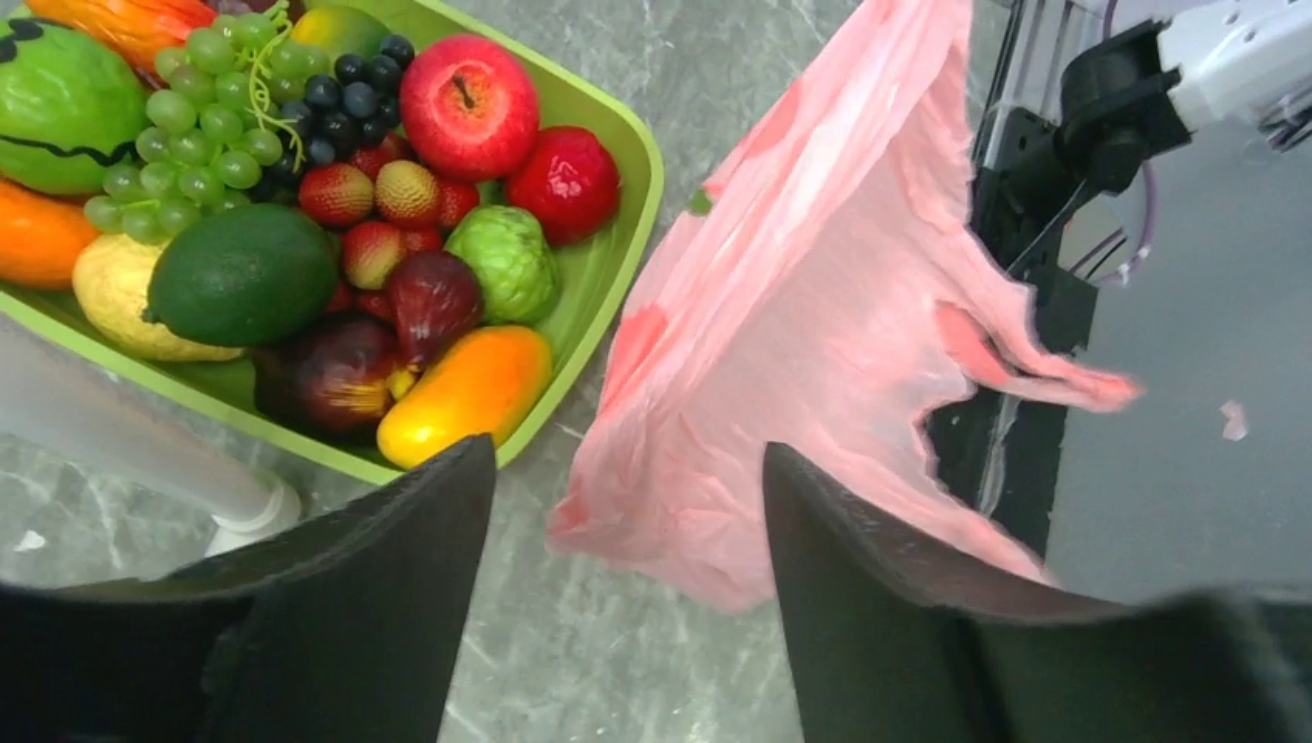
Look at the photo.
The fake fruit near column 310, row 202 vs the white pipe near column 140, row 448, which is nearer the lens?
The white pipe

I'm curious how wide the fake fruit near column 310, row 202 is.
1.5in

